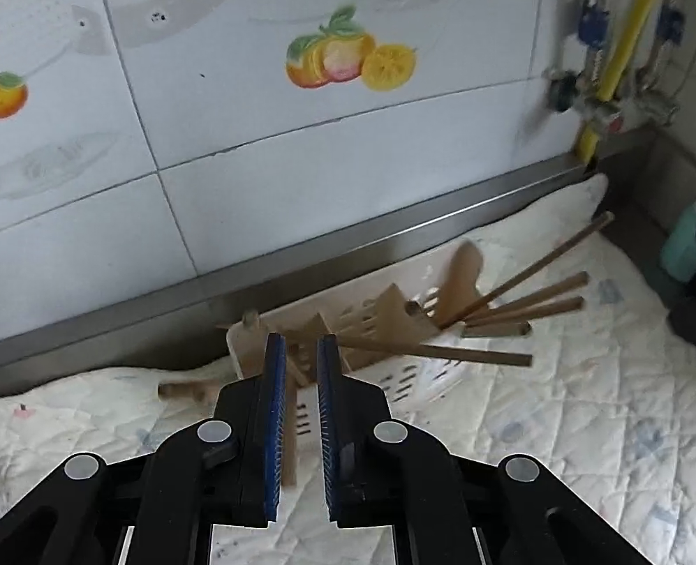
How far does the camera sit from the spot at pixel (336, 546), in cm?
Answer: about 30.7 centimetres
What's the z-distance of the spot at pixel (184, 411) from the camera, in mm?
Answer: about 379 millimetres
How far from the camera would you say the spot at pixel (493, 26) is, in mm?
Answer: about 286 millimetres
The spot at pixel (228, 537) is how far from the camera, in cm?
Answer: about 30.6 centimetres
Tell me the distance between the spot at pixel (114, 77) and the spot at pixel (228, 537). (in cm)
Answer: about 35.3 centimetres
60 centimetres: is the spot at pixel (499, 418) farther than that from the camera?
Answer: nope
